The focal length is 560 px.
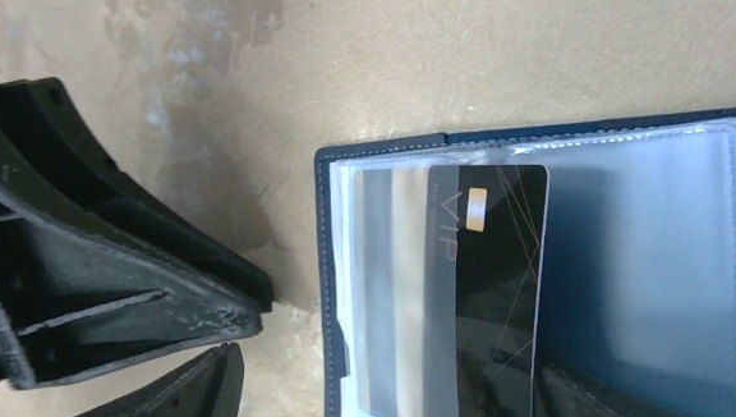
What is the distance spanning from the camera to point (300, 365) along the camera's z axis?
8.66 inches

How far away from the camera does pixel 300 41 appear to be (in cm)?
21.2

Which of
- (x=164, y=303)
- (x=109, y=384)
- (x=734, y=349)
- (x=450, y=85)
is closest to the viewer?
(x=734, y=349)

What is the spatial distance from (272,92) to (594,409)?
17.1 centimetres

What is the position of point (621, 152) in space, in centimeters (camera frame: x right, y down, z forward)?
(6.1, -1.3, 13.2)

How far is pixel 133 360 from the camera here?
0.198m

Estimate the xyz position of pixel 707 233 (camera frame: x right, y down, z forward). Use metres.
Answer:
(0.075, 0.005, 0.119)

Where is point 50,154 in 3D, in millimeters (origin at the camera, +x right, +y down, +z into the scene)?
(-118, -20, 208)

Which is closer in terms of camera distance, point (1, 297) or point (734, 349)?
point (734, 349)

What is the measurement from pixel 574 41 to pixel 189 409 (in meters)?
0.134

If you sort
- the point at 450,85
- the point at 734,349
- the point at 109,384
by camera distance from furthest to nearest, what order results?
the point at 109,384, the point at 450,85, the point at 734,349

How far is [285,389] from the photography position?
0.226m

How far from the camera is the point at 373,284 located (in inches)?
7.33

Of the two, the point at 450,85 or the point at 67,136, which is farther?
the point at 67,136

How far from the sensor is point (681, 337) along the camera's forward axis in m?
0.122

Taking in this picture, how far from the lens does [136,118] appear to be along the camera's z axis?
0.278m

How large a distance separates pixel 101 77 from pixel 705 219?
0.286m

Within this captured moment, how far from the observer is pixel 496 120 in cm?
16.8

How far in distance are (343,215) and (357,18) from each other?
0.226 feet

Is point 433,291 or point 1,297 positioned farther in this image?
point 1,297

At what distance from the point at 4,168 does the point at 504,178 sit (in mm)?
154

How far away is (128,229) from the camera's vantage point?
21.1cm

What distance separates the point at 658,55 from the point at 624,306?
6.5 cm
